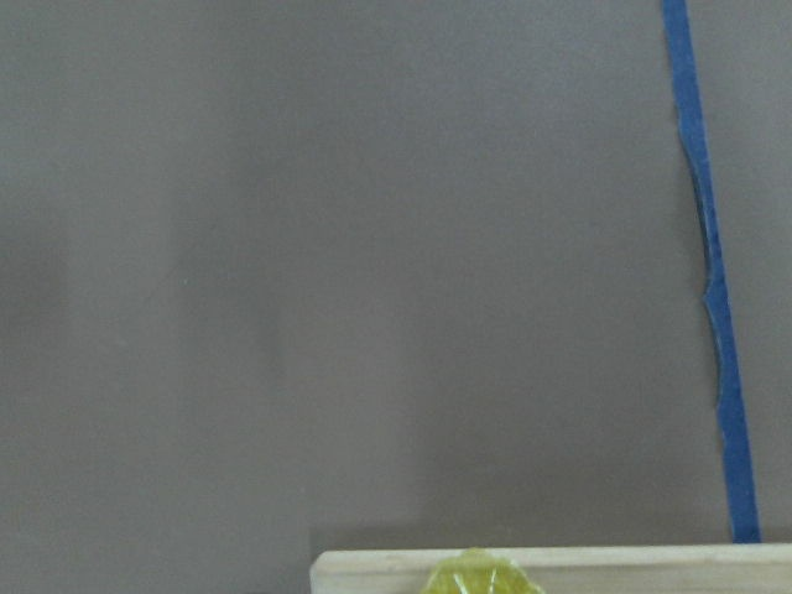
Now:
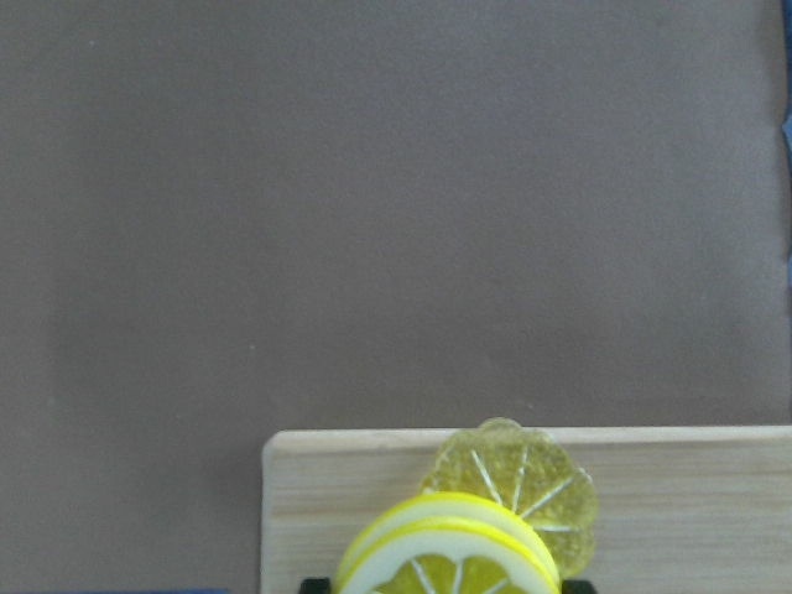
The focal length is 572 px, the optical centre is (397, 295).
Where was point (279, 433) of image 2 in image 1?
[320, 556]
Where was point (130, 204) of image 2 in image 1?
[217, 389]
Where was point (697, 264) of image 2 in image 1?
[637, 414]
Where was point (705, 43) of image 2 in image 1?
[634, 236]
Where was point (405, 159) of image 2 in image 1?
[404, 344]
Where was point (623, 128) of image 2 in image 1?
[569, 309]
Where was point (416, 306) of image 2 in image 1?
[417, 455]
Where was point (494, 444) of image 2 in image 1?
[470, 569]
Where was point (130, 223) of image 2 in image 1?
[217, 402]
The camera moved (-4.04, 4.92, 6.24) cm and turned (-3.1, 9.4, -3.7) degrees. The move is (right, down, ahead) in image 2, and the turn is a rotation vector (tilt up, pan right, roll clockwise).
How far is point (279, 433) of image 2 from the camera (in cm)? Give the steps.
Same point in image 1: (320, 556)
Lens distortion: small
With the camera's turn undone = (320, 556) rotated by (3.1, -9.4, 3.7) degrees = (208, 520)
Shift in y = 520 - 433 = 87 px
Pixels from centre = 520 - 295 = 225 px
Depth = (focal length × move down - pixels from centre × move ahead) / shift = (572 × 4.92 - 225 × 6.24) / 87 = (2814.24 - 1404) / 87 = 1410.24 / 87 = 16.2 cm
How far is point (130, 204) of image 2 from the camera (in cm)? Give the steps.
Same point in image 1: (217, 389)
Lens distortion: small
With the camera's turn undone = (217, 389) rotated by (3.1, -9.4, 3.7) degrees = (104, 347)
Shift in y = 347 - 204 = 143 px
Pixels from centre = 347 - 295 = 52 px
Depth = (focal length × move down - pixels from centre × move ahead) / shift = (572 × 4.92 - 52 × 6.24) / 143 = (2814.24 - 324.48) / 143 = 2489.76 / 143 = 17.4 cm
